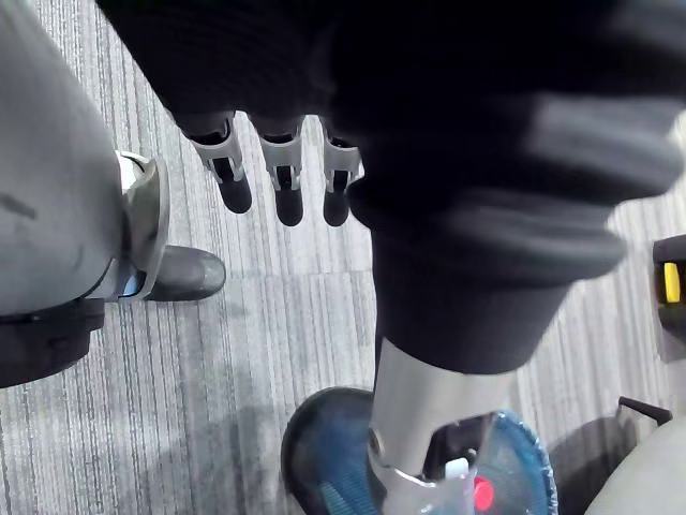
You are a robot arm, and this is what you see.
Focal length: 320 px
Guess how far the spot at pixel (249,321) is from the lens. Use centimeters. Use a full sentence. The spot at pixel (249,321) is at a depth of 45 cm.
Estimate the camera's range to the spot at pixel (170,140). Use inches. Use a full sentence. The distance from the camera to the spot at pixel (170,140) is 17 in.
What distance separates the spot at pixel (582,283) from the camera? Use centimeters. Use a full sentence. Along the camera's viewing axis, the spot at pixel (582,283) is 76 cm out.
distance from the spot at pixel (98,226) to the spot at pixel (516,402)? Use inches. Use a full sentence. Going straight from the spot at pixel (98,226) to the spot at pixel (516,402) covers 28 in.
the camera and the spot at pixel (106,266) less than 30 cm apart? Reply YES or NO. YES
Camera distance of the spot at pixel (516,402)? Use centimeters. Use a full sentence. The spot at pixel (516,402) appears at a camera distance of 63 cm.
